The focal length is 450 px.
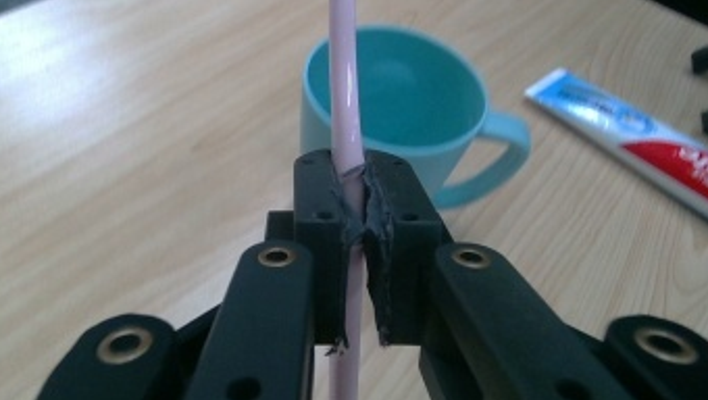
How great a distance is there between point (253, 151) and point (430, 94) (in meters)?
0.12

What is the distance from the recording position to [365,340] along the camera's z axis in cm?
24.3

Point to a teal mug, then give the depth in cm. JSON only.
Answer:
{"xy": [409, 115], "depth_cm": 26.5}

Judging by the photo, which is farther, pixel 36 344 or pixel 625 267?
pixel 625 267

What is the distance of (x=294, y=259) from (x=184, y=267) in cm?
19.4

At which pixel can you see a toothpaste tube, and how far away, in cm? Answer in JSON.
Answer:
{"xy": [669, 148], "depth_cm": 33.2}

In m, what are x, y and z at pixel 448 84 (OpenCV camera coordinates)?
(0.048, -0.060, 0.238)

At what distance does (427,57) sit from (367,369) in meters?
0.17

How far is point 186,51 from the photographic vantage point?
34.0 centimetres

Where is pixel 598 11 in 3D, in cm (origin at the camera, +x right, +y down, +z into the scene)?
(24.7, -19.2, 47.6)

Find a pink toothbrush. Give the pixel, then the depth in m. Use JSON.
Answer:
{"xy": [346, 82], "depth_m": 0.104}

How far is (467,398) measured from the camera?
72mm

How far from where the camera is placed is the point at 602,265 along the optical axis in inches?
11.82

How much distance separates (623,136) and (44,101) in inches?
16.12

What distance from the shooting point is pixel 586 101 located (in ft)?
1.18

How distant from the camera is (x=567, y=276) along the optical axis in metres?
0.29

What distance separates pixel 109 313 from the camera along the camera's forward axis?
0.23 metres

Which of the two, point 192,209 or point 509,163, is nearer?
point 509,163

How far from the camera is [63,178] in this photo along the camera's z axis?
26.2 cm

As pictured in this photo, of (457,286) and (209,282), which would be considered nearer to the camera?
(457,286)
